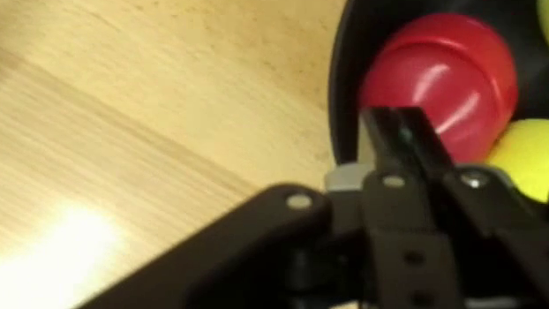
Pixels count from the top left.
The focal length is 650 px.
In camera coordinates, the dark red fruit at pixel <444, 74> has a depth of 0.192 m.
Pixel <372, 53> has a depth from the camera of 0.215 m.
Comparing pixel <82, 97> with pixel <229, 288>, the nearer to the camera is pixel <229, 288>.
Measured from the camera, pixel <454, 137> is 0.194 m away.
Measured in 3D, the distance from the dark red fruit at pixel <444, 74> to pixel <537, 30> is 0.076 m.
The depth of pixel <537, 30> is 0.244 m.
